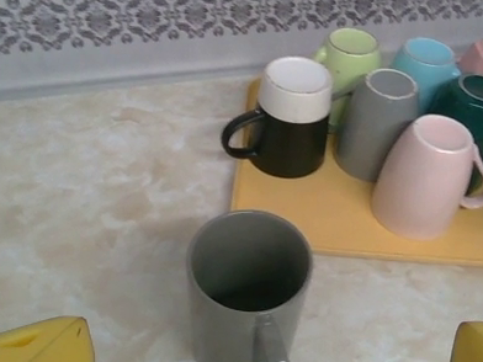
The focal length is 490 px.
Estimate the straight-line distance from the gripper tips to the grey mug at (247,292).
about 11.7 inches

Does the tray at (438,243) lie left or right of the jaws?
right

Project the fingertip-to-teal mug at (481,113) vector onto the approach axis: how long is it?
about 14.3 inches

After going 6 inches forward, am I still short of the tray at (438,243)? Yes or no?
yes

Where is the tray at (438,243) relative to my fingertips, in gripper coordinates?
right by 6.3 inches, then down by 7.9 inches, then forward by 12.7 inches

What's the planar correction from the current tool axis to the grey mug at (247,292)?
left by 0.8 inches, then down by 7.3 inches

